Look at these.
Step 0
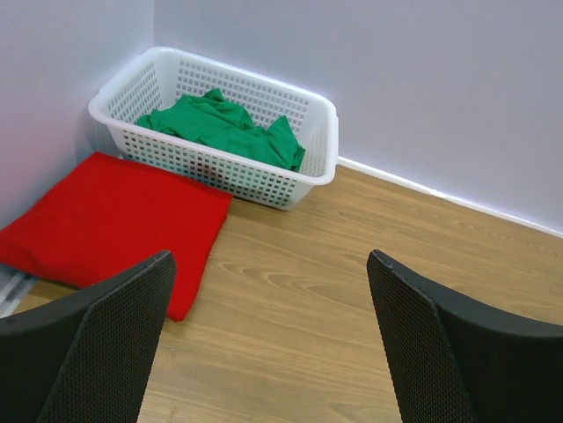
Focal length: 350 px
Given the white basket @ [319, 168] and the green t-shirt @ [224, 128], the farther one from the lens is the green t-shirt.
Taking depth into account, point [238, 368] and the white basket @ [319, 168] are 30.3 cm apart.
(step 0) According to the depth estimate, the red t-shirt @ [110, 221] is 40.4 cm from the camera.
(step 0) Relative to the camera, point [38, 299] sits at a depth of 37.0 cm.
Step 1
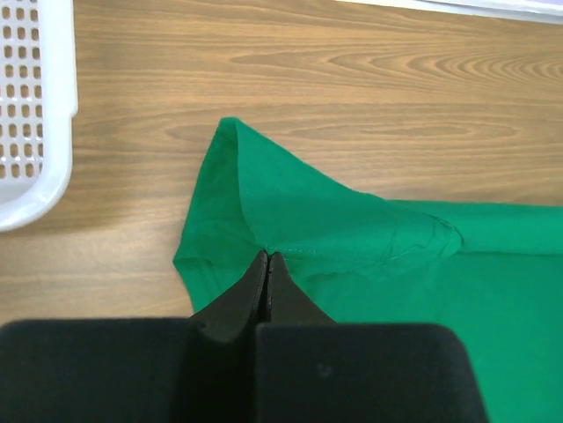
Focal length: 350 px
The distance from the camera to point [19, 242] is 26.8 cm.
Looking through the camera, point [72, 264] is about 27.6 cm away.
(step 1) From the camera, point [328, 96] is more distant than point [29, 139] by 7.2 cm.
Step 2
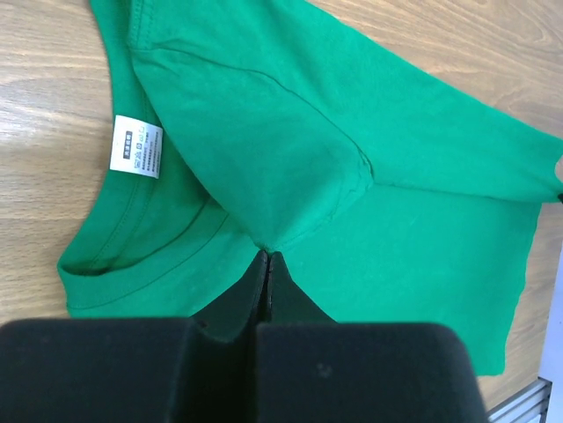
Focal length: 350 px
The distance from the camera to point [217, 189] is 20.0 cm.
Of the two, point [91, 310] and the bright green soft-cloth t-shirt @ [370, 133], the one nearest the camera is point [91, 310].
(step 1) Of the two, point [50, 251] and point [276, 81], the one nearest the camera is point [50, 251].
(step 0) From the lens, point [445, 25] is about 53.4 cm away.
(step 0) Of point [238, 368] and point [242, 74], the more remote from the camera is point [242, 74].
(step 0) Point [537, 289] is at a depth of 60.4 cm.
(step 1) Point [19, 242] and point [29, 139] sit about 8.1 cm from each other.
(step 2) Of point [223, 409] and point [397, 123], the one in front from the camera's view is point [223, 409].
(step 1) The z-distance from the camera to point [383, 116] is 35.4 cm.
